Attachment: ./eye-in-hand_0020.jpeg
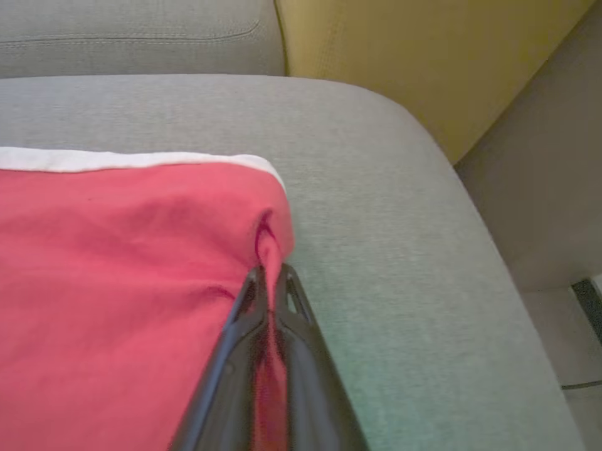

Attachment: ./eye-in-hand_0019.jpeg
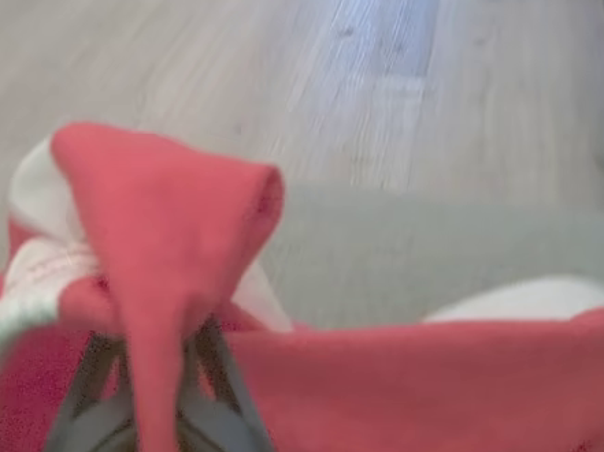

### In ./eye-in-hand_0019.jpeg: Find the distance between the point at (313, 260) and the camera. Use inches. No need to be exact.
The point at (313, 260) sits about 13 in away.

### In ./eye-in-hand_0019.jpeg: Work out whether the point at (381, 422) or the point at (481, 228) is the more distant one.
My answer is the point at (481, 228).

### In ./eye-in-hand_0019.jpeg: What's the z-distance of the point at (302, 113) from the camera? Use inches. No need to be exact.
I'd estimate 43 in.

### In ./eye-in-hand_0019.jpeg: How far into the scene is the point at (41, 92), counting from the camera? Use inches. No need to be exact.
I'd estimate 45 in.

